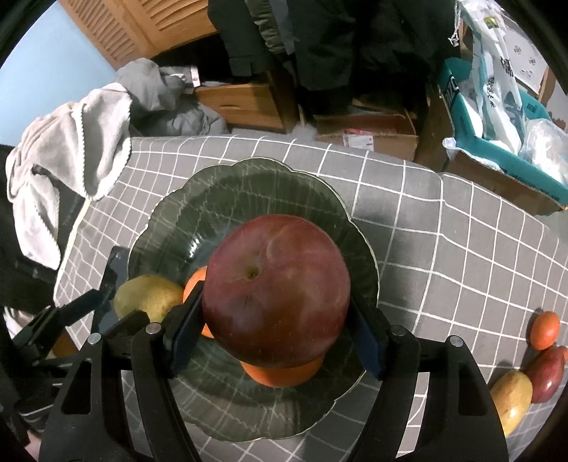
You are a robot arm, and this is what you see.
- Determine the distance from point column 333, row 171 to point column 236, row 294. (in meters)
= 0.157
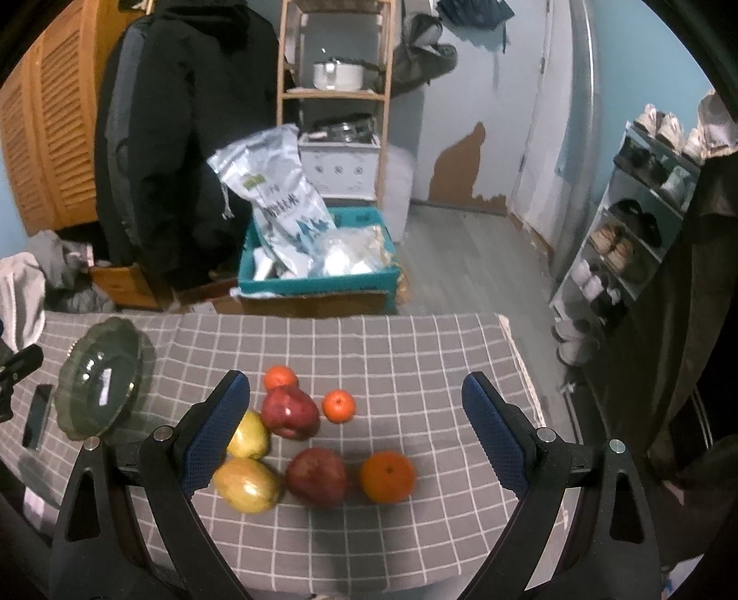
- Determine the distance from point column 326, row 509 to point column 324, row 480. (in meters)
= 0.062
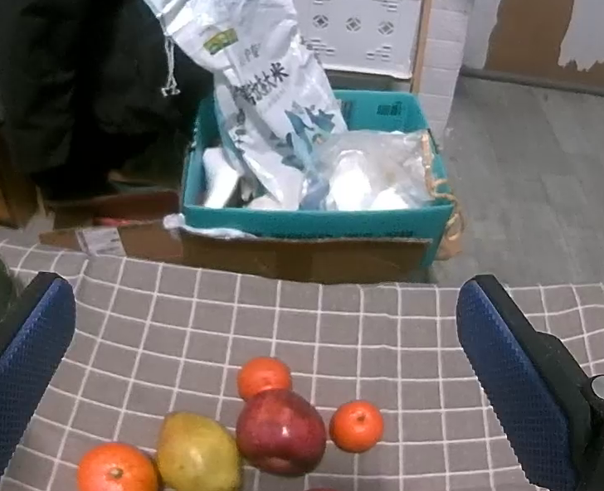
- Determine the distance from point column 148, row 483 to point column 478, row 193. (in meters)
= 1.092
